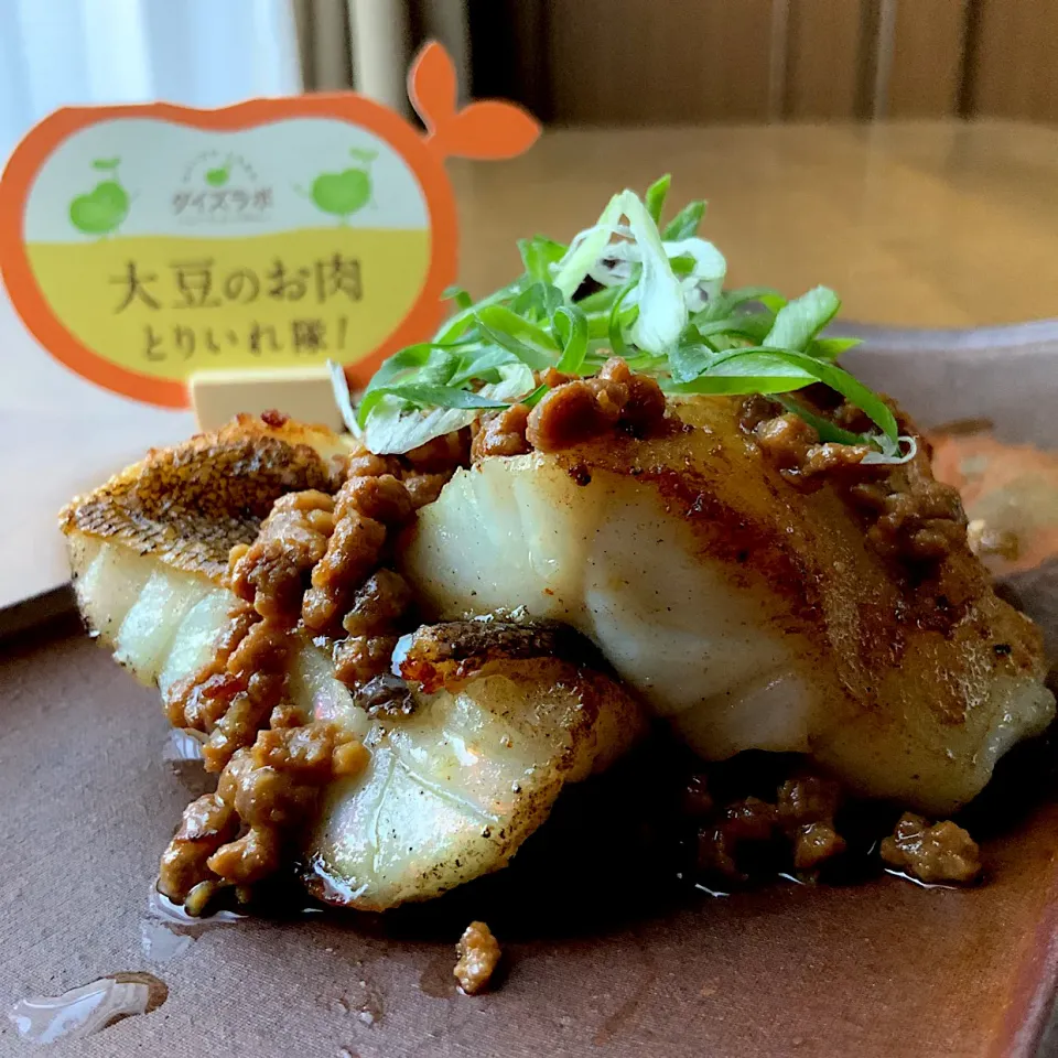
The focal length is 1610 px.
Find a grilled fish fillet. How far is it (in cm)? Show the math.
Position in the image: (419, 756)
Edges: (101, 487), (533, 827)
Apparent size = √((533 − 101)² + (827 − 487)²) = 550 px
Actual size ≈ 5.8 cm
Depth = focal length × actual size / apparent size = 1610 × 5.8 / 550 = 17.0 cm
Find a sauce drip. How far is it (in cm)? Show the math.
Position in the image: (86, 1007)
Edges: (14, 1026), (165, 986)
Apparent size = √((165 − 14)² + (1026 − 986)²) = 156 px
Actual size ≈ 1.5 cm
Depth = focal length × actual size / apparent size = 1610 × 1.5 / 156 = 15.5 cm
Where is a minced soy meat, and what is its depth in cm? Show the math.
Position in the image: (261, 644)
Edges: (192, 905), (384, 459)
Apparent size = √((384 − 192)² + (905 − 459)²) = 486 px
Actual size ≈ 5.3 cm
Depth = focal length × actual size / apparent size = 1610 × 5.3 / 486 = 17.6 cm
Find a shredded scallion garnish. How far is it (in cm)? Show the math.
Position in the image: (615, 316)
Edges: (333, 374), (835, 312)
Apparent size = √((835 − 333)² + (374 − 312)²) = 506 px
Actual size ≈ 6.1 cm
Depth = focal length × actual size / apparent size = 1610 × 6.1 / 506 = 19.4 cm
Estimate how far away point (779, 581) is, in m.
0.17
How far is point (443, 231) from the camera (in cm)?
26.3
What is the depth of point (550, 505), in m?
0.17
